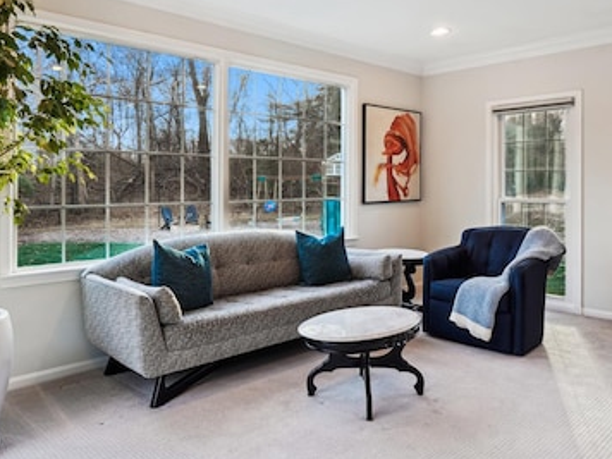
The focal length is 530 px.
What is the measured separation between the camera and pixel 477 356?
3.78 metres

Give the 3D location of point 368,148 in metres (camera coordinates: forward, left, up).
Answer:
(5.29, -0.63, 0.83)

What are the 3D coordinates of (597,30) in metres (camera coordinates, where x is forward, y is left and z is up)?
(4.48, -2.52, 1.73)

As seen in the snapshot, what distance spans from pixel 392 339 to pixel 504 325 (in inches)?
51.2

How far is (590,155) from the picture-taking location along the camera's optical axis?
4.72 meters

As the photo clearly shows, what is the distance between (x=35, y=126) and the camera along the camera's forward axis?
8.09 ft

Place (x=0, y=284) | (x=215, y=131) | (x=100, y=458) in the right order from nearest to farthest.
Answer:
(x=100, y=458) → (x=0, y=284) → (x=215, y=131)

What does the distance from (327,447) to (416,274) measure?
358 cm

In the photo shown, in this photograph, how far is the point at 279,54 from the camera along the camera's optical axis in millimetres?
4478

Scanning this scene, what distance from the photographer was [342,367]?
298 centimetres

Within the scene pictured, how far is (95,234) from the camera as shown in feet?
11.5

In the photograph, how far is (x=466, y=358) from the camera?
3.75 meters

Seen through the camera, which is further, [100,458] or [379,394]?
[379,394]

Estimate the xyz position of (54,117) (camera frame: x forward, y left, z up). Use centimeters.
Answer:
(249, 122, 54)

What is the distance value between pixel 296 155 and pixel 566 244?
103 inches

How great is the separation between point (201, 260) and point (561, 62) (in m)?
3.77

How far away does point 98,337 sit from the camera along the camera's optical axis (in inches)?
128

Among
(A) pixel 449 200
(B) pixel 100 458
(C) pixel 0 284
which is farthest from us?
(A) pixel 449 200

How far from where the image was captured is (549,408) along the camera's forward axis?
295 cm

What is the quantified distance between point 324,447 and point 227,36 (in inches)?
121

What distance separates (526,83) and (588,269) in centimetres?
182

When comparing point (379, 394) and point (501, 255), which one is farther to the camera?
point (501, 255)

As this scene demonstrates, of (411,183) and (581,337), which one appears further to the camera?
(411,183)
